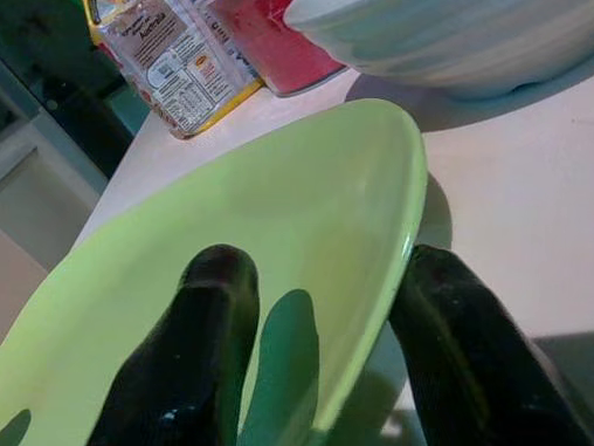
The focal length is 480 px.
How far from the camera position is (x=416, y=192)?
0.118 m

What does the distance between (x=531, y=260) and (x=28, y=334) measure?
244 millimetres

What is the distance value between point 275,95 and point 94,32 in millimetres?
153

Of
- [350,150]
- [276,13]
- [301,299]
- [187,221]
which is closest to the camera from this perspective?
[301,299]

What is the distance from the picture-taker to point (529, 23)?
0.139 m

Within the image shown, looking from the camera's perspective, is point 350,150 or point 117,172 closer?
point 350,150

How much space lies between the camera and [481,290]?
83 millimetres

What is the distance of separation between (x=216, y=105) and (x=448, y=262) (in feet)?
1.156

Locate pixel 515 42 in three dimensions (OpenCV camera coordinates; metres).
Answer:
(0.067, -0.055, 0.147)

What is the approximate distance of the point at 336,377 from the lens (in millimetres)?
81

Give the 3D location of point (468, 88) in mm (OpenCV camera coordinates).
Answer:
(64, -50, 178)

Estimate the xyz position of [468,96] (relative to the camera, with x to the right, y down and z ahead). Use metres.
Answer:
(0.067, -0.050, 0.188)

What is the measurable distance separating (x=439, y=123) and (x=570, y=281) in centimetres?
10.0

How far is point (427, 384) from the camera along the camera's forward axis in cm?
8.3

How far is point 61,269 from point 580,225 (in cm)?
25.4

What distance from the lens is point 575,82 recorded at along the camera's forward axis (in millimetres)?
164

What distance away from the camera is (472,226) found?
13.7 centimetres

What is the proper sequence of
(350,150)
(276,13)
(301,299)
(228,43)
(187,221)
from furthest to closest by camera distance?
(228,43) → (276,13) → (187,221) → (350,150) → (301,299)

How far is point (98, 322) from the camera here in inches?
8.90

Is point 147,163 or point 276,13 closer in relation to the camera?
point 276,13

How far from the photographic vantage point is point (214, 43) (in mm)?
392

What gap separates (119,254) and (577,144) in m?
0.216

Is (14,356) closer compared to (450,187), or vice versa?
(450,187)
